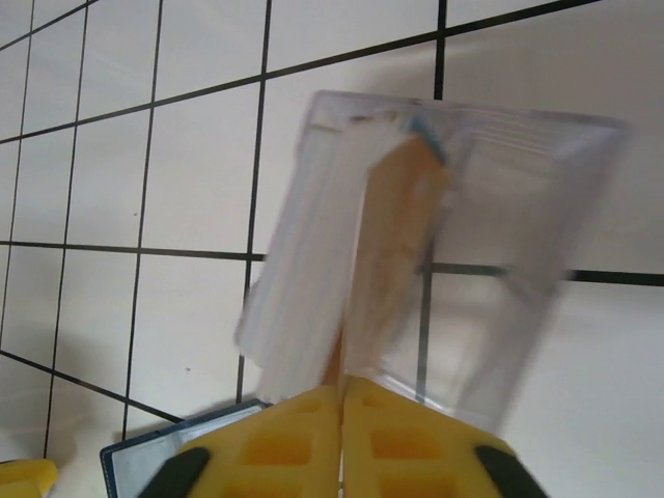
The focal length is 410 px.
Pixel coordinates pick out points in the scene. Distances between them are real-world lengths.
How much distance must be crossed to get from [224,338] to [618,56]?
21.5 centimetres

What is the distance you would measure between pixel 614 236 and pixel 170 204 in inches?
9.23

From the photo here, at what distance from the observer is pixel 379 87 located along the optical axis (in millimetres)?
188

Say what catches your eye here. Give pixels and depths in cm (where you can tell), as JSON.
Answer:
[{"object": "clear plastic case", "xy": [519, 260]}, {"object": "card holder", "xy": [156, 441], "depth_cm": 23.9}]

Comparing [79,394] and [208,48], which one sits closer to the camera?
[208,48]

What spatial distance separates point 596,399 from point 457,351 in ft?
0.158

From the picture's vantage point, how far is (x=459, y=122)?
0.167m

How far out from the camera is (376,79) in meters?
0.189

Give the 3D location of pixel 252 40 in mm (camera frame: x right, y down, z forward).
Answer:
(-45, -121, 232)

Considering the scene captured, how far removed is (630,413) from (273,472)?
0.131 m

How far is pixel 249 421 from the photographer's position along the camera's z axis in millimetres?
71

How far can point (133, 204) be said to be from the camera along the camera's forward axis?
0.281 metres

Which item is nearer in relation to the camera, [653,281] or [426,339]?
[653,281]

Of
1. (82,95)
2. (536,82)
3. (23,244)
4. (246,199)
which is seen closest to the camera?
(536,82)

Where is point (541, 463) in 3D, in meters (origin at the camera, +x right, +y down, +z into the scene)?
(0.074, 0.074, 0.144)

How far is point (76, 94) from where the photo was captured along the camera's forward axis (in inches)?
13.14

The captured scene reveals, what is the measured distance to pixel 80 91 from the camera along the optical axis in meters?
0.330

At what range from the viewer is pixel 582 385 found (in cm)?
13.9
